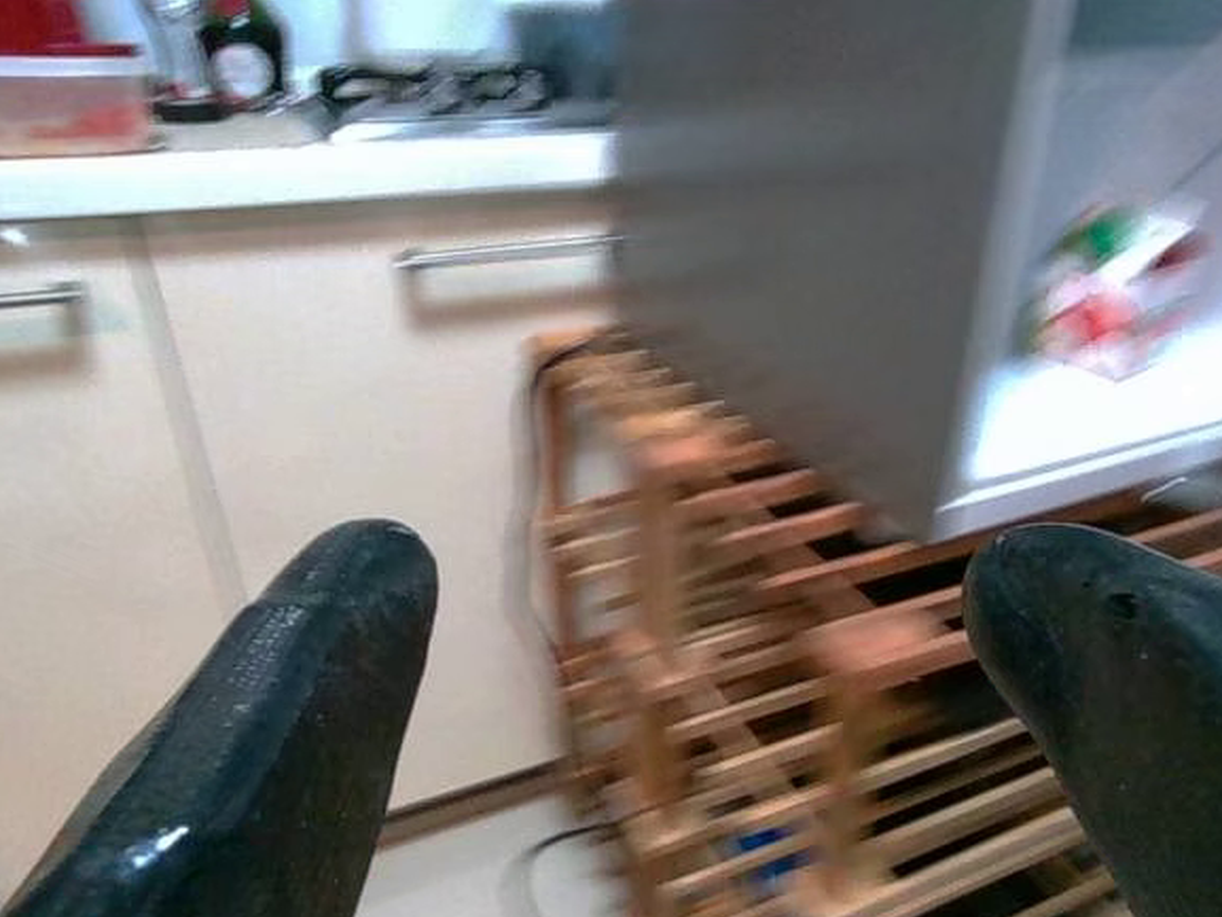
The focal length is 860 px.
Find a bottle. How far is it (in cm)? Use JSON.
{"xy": [242, 39], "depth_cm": 84.0}
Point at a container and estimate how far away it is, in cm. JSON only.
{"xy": [49, 104], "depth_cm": 60.0}
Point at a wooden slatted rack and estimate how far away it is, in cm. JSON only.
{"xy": [848, 835], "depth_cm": 46.8}
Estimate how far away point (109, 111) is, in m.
0.602
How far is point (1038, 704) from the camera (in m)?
0.091
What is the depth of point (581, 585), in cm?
87.6
